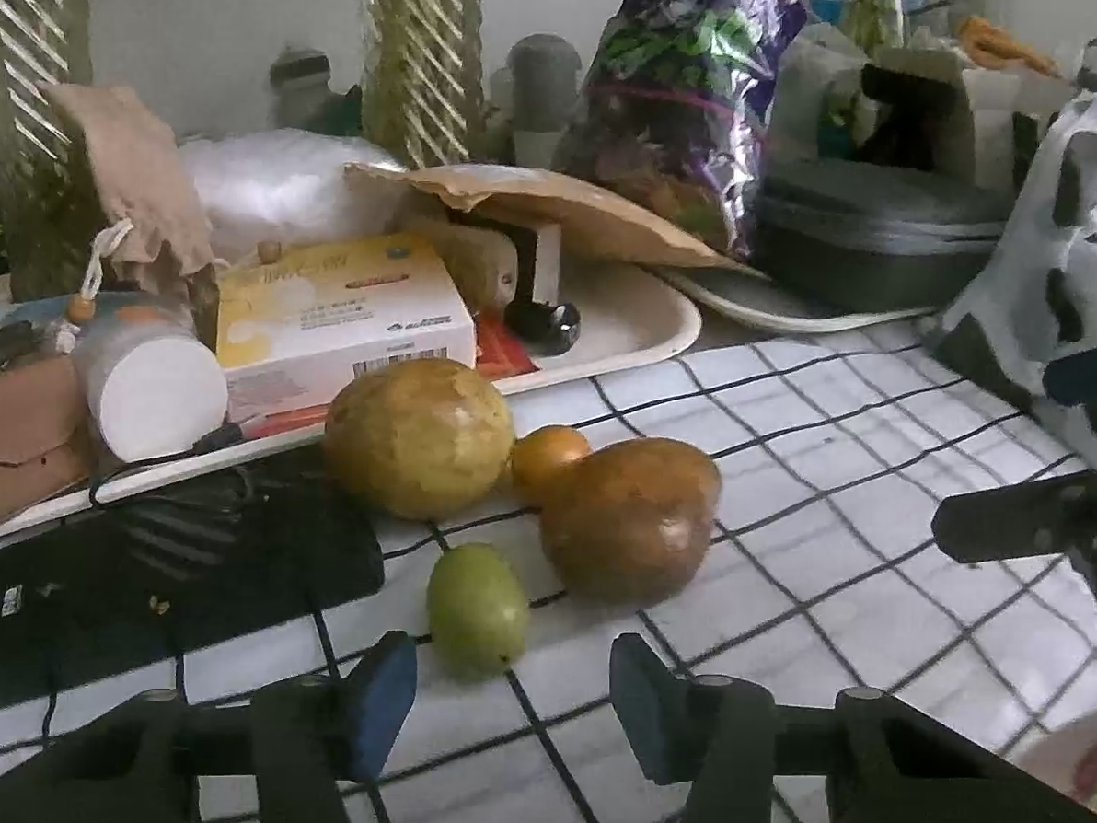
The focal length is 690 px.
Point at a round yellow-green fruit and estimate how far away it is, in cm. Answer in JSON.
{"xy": [419, 435], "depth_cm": 20.5}
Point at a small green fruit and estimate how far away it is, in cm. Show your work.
Position in the image: (476, 611)
Edges: (464, 544), (490, 678)
Apparent span = sqrt((490 - 464)^2 + (678 - 544)^2) = 136 px
Physical span: about 3.8 cm
Distance from the camera = focal length * physical span / apparent span = 690 * 3.8 / 136 = 19.3 cm
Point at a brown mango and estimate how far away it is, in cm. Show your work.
Position in the image: (630, 518)
Edges: (540, 502), (712, 536)
Apparent span = sqrt((712 - 540)^2 + (536 - 502)^2) = 175 px
Physical span: about 5.2 cm
Distance from the camera = focal length * physical span / apparent span = 690 * 5.2 / 175 = 20.5 cm
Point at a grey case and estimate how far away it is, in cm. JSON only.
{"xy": [879, 233], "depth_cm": 30.9}
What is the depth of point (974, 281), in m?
0.336
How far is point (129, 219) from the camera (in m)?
0.228
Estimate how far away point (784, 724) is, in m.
0.086
